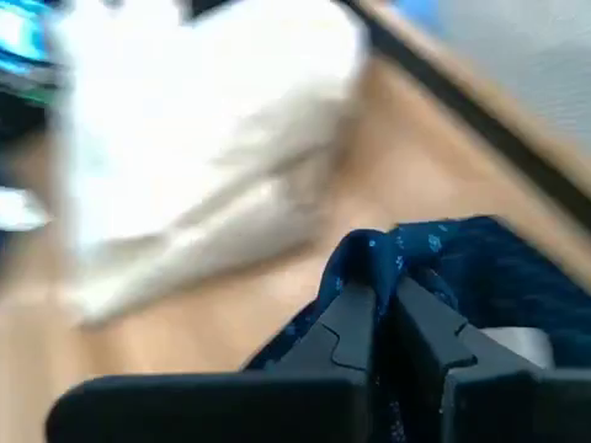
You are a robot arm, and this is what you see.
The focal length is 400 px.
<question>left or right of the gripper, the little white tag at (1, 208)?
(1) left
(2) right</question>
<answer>1</answer>
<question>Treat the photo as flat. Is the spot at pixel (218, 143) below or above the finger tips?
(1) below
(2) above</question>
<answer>2</answer>
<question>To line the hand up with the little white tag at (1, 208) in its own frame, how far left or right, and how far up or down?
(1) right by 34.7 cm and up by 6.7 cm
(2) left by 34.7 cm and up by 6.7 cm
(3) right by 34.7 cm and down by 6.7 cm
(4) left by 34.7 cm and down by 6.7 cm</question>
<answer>4</answer>
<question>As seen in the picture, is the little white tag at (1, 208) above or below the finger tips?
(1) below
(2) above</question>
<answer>2</answer>
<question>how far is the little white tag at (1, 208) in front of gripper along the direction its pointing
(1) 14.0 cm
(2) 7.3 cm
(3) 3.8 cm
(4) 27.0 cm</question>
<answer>4</answer>
